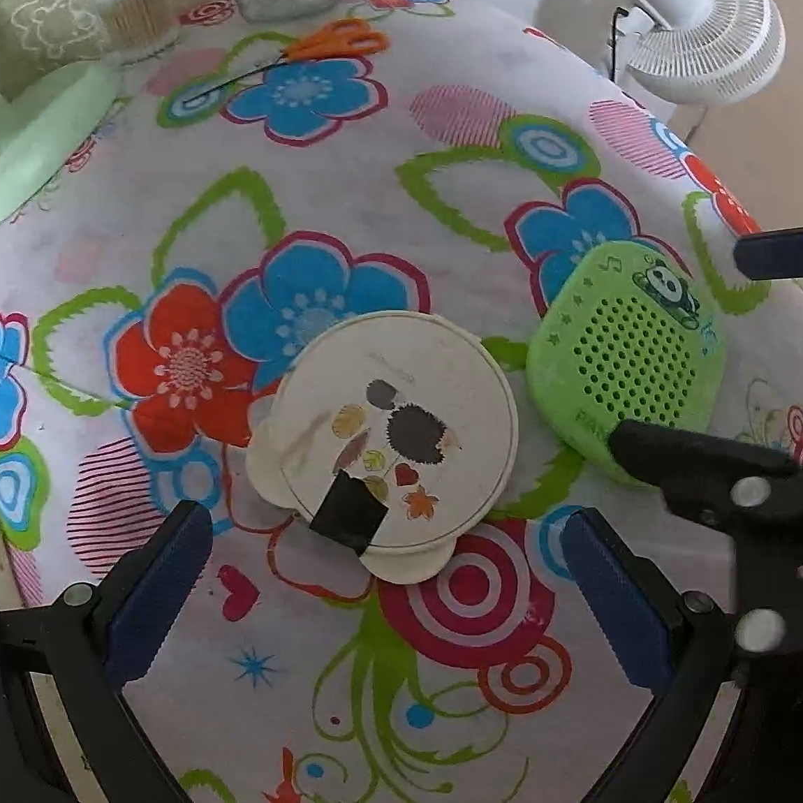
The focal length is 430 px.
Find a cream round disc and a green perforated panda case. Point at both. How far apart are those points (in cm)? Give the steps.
Cream round disc: at (395, 433), depth ≈ 12.3 cm
Green perforated panda case: at (624, 371), depth ≈ 12.7 cm
Gap across the image ≈ 7.9 cm
Depth gap = 12.7 - 12.3 = 0.4 cm
Total distance = √(gap across the image² + depth gap²) = √(7.9² + 0.4²) = 7.9 cm
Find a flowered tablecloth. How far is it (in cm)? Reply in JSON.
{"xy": [310, 209], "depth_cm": 15.8}
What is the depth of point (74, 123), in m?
0.18
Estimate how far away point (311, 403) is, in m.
0.13
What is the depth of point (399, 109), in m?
0.18
